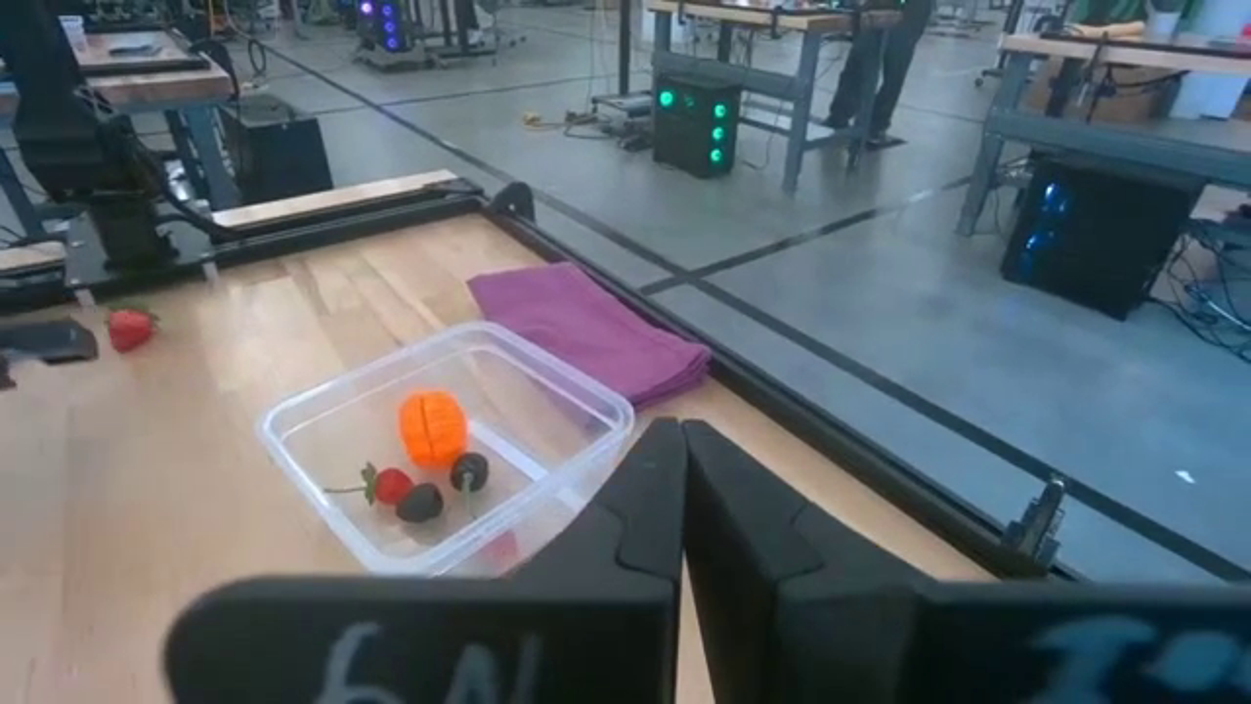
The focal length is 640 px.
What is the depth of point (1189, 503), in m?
1.604
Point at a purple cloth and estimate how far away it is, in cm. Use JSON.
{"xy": [544, 302], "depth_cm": 59.4}
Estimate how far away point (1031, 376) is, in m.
2.043
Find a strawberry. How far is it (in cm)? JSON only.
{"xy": [131, 323], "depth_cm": 54.4}
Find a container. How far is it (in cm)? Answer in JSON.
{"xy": [550, 419], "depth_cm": 46.4}
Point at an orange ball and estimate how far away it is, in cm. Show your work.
Location: (432, 417)
Edges: (432, 392), (432, 468)
Size in pixels = 468 - 392 = 76 px
Actual size ~ 5.0 cm
Distance from the camera = focal length * actual size / size in pixels = 640 * 5.0 / 76 = 42.1 cm
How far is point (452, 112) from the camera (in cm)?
468.0
